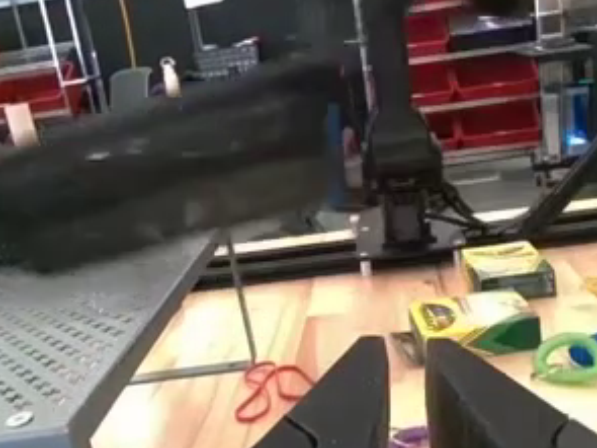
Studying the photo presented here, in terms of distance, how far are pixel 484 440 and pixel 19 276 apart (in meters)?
0.436

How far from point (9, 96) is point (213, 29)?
4.411 feet

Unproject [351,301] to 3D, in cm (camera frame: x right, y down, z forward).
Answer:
(5.6, 8.1, 68.5)

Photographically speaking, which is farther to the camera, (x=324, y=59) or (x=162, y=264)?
(x=162, y=264)

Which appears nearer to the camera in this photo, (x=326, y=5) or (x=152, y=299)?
(x=326, y=5)

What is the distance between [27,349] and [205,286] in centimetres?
48.1

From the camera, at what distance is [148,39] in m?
4.362

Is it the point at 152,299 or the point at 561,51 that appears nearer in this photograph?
the point at 152,299

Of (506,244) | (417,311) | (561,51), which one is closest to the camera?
(417,311)

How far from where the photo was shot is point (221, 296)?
2.519 ft

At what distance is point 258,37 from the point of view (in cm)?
422.0

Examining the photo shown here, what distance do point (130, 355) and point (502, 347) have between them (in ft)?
1.053

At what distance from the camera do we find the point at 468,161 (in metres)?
3.823

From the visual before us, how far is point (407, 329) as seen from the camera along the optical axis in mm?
593

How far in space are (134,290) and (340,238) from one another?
0.492m

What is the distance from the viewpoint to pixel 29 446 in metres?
0.244

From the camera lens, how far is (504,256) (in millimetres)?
655

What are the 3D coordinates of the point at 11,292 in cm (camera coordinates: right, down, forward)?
(-17.9, 4.3, 42.2)

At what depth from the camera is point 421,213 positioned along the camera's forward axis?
0.759 metres

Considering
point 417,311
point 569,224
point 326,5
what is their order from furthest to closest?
1. point 569,224
2. point 417,311
3. point 326,5

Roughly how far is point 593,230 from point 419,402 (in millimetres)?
380

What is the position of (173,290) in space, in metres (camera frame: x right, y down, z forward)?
(-0.072, 0.039, 0.384)

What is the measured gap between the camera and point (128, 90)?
11.486 ft
